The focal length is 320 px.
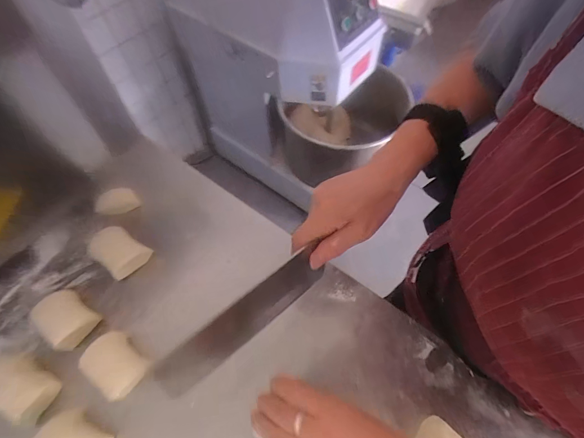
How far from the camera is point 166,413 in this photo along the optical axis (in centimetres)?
37.4

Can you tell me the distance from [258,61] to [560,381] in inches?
35.59

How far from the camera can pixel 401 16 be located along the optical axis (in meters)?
1.03

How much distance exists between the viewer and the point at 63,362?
389mm

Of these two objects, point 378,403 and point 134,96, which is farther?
point 134,96

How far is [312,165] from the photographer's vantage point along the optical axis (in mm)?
1310

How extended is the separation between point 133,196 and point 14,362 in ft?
0.82

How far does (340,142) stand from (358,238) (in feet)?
3.63

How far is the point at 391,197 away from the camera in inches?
12.40

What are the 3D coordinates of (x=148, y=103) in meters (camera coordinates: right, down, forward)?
(-0.562, -0.453, 1.251)

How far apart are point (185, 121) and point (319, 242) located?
51.54 inches

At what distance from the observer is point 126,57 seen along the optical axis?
1037 millimetres

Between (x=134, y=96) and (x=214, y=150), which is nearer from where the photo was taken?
(x=134, y=96)

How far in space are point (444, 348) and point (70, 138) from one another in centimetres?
59.2

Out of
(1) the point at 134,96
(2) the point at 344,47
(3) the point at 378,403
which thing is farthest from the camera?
(1) the point at 134,96

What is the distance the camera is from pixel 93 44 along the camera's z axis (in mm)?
923

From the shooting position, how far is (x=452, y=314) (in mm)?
393

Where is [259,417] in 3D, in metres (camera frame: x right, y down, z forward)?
(-0.031, 0.194, 0.310)

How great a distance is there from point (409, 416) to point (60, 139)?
1.938 feet

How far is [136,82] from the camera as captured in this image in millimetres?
1140

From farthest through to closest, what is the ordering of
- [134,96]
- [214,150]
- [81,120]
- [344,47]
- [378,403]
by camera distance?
[214,150] → [134,96] → [344,47] → [81,120] → [378,403]

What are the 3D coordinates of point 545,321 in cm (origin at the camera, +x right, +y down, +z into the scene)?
(15.3, 6.1, 19.1)

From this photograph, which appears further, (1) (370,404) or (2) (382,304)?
(2) (382,304)
